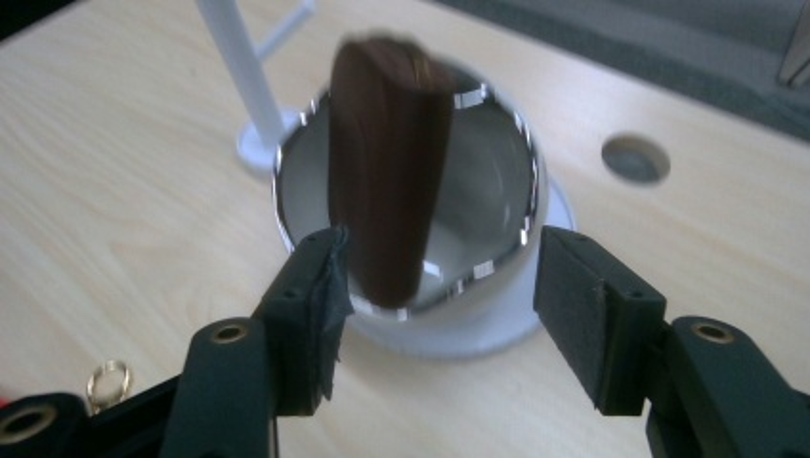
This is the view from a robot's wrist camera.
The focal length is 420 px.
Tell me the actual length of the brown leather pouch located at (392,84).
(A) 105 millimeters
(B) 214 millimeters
A
